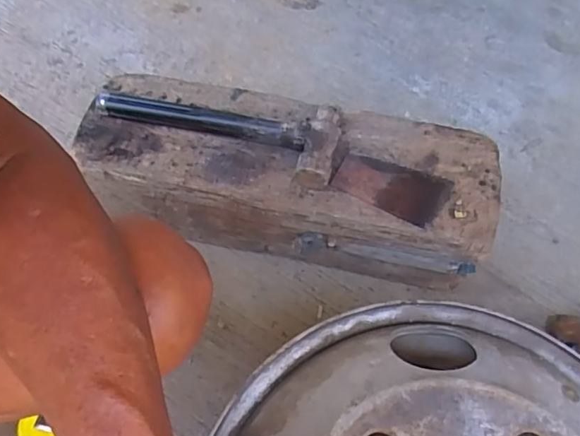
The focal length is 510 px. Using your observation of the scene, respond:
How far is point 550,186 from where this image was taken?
2.565ft

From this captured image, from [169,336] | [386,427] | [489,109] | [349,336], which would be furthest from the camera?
[489,109]

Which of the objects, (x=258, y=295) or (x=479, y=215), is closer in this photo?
(x=479, y=215)

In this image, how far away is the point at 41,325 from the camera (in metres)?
0.24

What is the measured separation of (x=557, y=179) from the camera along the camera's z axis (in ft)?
2.60

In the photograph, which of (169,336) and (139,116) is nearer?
(169,336)

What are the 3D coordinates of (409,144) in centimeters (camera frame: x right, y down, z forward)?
(14.2, -8.7, 60.3)

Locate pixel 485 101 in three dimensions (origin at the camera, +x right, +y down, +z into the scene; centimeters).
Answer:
(32.4, -19.3, 84.0)

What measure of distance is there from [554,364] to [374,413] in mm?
193

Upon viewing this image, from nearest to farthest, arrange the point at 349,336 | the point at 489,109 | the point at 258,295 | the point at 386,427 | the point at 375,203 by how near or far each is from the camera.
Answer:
the point at 386,427 < the point at 349,336 < the point at 375,203 < the point at 258,295 < the point at 489,109

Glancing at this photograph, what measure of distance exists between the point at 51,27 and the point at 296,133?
0.52 meters

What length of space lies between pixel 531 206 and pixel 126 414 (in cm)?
69.8

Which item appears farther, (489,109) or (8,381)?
(489,109)

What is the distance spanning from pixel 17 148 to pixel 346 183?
1.183 ft

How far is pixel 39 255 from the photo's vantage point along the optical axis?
246mm

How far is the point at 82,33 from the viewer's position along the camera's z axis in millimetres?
833

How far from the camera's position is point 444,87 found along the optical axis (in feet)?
2.78

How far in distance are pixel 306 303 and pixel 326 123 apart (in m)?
0.24

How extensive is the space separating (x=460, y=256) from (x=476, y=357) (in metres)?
0.16

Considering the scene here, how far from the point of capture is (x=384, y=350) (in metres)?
0.45

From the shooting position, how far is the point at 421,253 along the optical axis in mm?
595

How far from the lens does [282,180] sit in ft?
1.87

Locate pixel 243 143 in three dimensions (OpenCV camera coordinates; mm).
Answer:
(-54, -85, 582)
